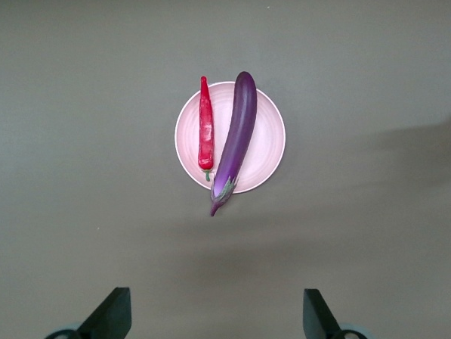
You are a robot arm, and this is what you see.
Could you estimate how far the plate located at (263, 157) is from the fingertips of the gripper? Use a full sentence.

The plate located at (263, 157) lies roughly 39.2 cm from the fingertips.

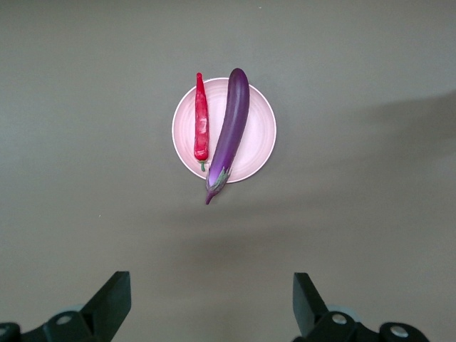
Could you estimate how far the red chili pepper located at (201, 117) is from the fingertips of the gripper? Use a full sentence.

The red chili pepper located at (201, 117) lies roughly 39.0 cm from the fingertips.

